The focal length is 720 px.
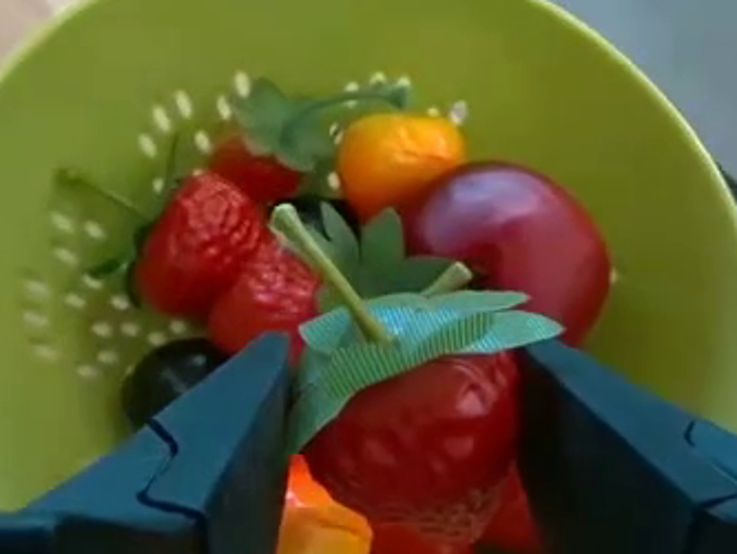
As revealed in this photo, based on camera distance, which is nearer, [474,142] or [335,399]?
[335,399]

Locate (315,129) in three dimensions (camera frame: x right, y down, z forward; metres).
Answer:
(-0.013, -0.035, 0.172)

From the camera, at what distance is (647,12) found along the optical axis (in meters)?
1.85

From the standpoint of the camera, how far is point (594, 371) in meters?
0.09

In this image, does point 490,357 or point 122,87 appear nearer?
point 490,357

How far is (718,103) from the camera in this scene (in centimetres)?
175.6

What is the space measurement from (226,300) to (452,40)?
0.266ft

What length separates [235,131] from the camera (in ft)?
0.56

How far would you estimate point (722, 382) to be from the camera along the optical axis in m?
0.14

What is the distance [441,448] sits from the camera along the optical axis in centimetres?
9.4

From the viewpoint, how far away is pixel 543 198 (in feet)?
0.46

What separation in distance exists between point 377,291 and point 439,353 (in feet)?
0.10

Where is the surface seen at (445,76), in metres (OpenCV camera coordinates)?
(0.019, -0.049, 0.175)

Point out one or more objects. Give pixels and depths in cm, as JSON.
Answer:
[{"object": "red strawberry", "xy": [417, 448], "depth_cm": 9.4}]

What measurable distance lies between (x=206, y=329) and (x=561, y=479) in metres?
0.09

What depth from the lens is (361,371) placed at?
0.10 m

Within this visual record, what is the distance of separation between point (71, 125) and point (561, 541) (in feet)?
0.39
